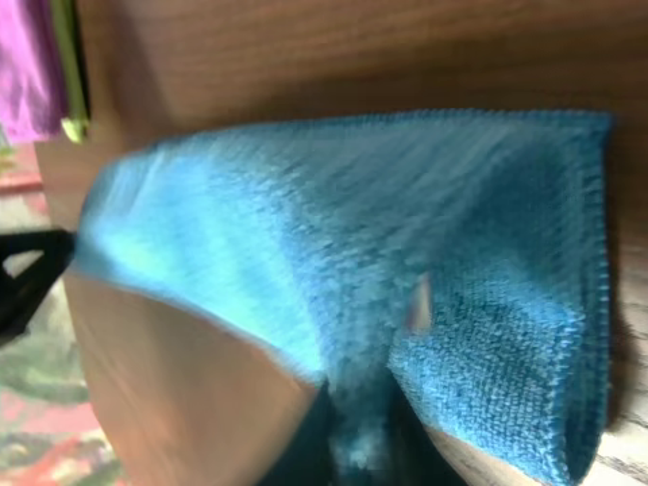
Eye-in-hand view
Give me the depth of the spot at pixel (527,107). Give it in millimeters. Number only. 106
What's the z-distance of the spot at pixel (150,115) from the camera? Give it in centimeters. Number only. 31
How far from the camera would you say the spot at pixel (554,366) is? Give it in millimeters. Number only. 109
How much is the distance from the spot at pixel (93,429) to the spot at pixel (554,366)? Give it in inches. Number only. 56
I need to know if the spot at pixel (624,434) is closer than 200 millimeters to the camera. yes
